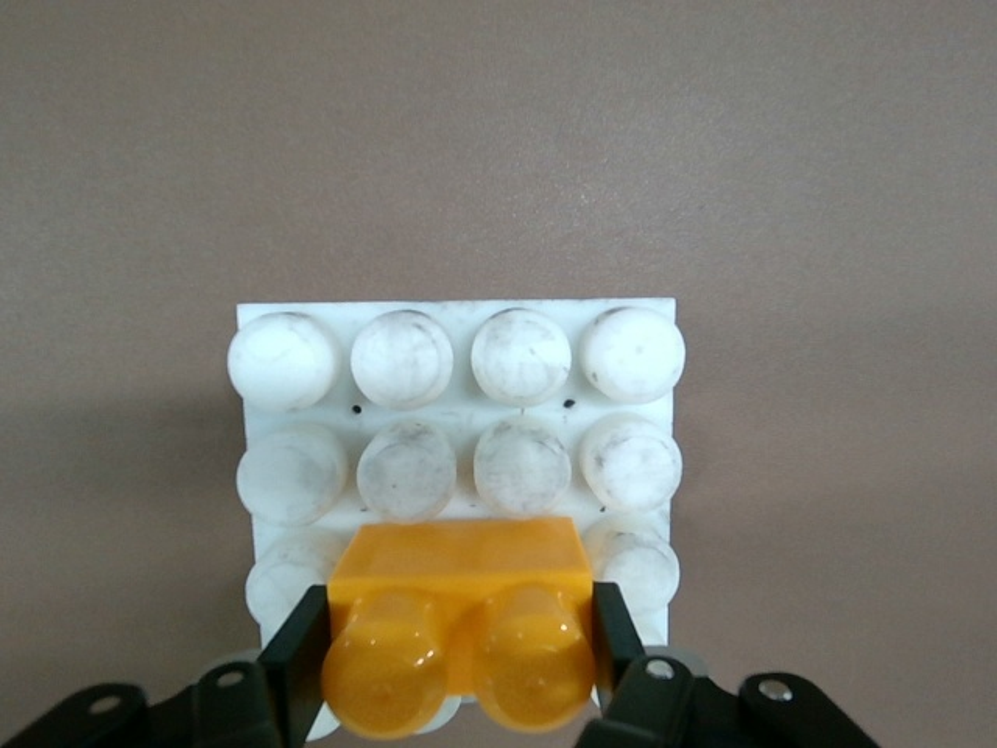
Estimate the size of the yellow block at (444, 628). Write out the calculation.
Real span ≈ 5.7 cm
Opposite edges: (333, 633), (590, 622)
Span in pixels = √((590 - 333)² + (633 - 622)²) = 257 px
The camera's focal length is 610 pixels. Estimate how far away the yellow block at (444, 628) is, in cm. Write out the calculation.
Depth = focal length · real span / span in pixels = 610 · 5.7 / 257 = 13.5 cm
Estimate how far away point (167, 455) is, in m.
0.18
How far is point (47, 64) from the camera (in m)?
0.16
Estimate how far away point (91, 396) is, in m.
0.18
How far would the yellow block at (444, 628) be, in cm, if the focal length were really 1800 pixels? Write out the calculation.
Depth = focal length · real span / span in pixels = 1800 · 5.7 / 257 = 39.9 cm
